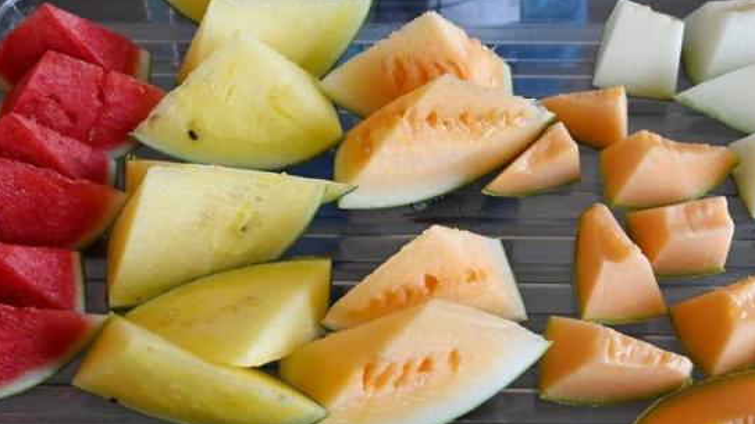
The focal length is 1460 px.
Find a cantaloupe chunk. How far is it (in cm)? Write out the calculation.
Location: (434, 278)
Endpoints: (327, 312), (510, 266)
Span in pixels = √((510 - 327)² + (312 - 266)²) = 189 px
Real span ≈ 8.8 cm
Depth = focal length × real span / span in pixels = 1460 × 8.8 / 189 = 68.0 cm
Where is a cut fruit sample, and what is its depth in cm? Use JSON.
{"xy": [405, 374], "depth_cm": 64.0}
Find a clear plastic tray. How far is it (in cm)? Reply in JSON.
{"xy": [537, 245], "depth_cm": 72.0}
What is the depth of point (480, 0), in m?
0.832
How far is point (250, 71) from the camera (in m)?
0.727
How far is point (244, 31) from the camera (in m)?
0.744
